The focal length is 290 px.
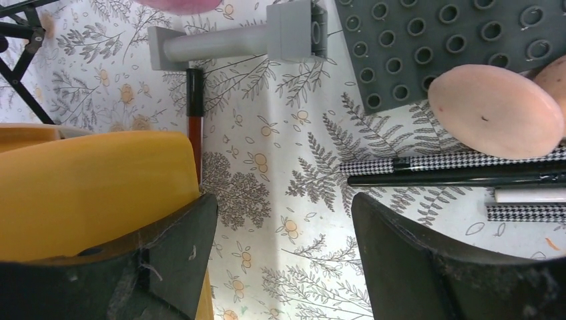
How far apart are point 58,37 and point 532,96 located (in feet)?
1.394

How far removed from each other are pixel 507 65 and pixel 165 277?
0.181m

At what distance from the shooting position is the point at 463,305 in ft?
0.189

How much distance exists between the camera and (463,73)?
129 mm

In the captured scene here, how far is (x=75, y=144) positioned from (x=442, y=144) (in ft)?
0.611

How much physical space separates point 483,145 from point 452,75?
44 mm

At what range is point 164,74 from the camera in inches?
10.34

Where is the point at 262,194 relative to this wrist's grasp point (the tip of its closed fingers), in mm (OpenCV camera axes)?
(-19, 8, 94)

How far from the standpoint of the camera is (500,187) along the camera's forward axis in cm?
16.5

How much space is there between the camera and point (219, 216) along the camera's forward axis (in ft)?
0.889

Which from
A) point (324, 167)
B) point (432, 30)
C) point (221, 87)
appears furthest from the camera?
point (221, 87)

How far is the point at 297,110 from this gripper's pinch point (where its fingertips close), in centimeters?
8.6

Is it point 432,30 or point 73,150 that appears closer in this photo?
point 73,150

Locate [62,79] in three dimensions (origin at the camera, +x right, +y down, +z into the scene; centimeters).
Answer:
(-26.2, -9.8, 33.4)

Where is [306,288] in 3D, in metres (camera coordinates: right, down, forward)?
(0.018, 0.106, 0.245)

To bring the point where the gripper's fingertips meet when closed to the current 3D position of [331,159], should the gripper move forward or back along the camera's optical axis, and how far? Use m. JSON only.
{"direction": "forward", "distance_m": 0.060}

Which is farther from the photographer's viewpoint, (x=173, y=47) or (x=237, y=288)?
(x=237, y=288)

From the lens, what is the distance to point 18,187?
8.4 centimetres

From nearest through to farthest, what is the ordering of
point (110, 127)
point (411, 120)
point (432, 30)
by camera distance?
point (432, 30)
point (411, 120)
point (110, 127)

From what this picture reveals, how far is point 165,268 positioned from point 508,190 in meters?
0.182

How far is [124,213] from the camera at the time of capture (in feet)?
0.356

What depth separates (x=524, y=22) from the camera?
0.139 m

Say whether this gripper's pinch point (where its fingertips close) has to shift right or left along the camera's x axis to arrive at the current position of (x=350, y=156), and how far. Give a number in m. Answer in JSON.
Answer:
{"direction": "right", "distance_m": 0.046}

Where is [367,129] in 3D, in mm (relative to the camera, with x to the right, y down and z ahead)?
(55, -23, 194)

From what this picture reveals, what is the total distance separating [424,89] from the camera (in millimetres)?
163

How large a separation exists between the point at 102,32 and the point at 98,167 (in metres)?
0.257
